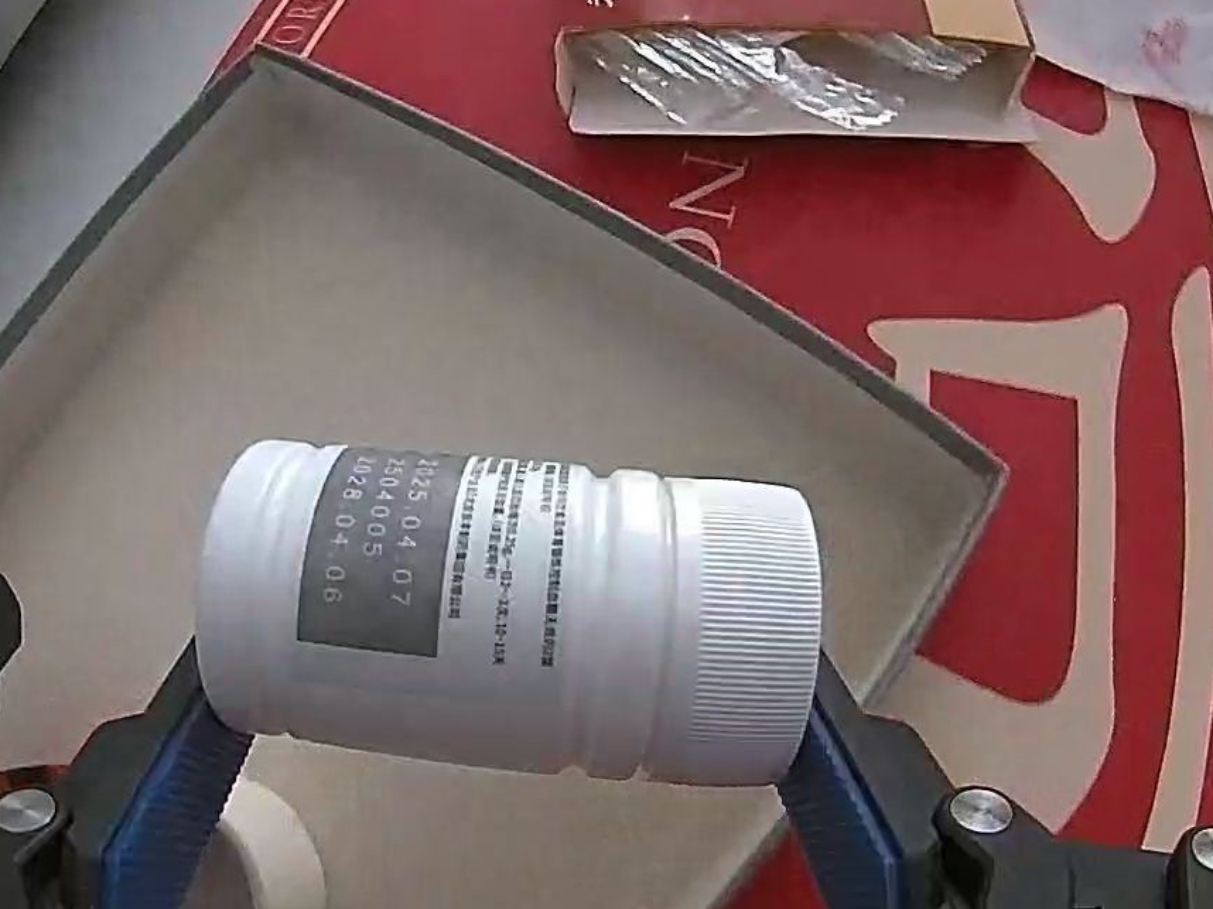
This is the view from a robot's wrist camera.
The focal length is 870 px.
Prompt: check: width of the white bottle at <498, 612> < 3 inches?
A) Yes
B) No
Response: A)

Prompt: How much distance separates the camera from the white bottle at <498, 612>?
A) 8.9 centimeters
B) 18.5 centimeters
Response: A)

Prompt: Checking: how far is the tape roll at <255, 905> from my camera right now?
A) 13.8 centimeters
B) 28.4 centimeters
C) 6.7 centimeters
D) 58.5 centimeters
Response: A)

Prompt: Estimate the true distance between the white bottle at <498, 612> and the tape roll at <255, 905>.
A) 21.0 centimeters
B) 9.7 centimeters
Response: B)

